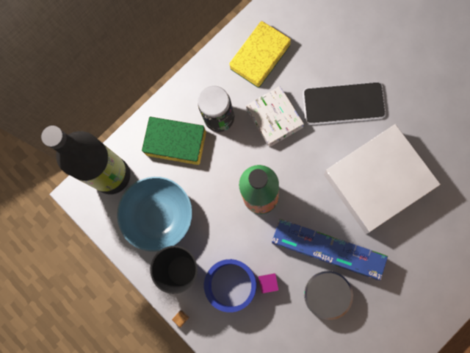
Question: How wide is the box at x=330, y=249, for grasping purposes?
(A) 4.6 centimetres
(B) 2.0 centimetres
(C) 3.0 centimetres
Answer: (A)

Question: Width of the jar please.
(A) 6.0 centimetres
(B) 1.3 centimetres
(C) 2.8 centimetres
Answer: (A)

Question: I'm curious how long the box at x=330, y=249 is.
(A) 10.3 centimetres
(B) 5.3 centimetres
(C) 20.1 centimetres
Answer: (C)

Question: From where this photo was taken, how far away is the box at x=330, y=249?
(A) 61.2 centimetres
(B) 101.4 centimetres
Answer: (B)

